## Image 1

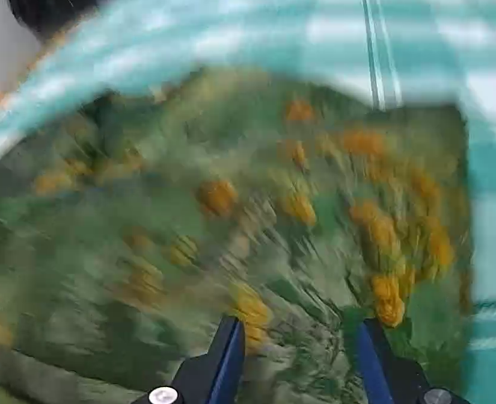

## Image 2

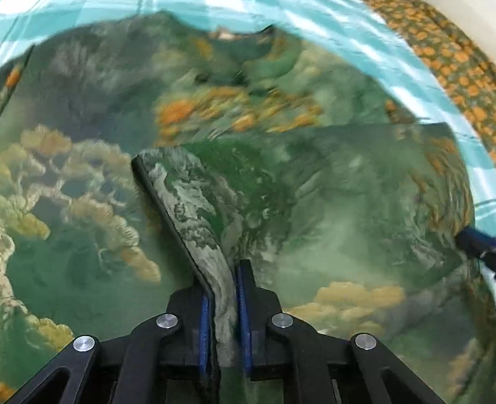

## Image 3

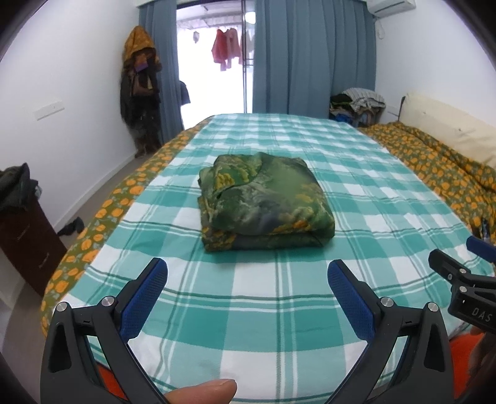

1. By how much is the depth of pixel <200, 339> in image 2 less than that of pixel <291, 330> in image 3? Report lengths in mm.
177 mm
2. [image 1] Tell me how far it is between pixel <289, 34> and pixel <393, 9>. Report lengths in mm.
approx. 172 mm
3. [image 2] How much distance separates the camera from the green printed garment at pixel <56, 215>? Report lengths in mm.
approx. 120 mm
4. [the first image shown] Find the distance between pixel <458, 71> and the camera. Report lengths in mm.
approx. 321 mm
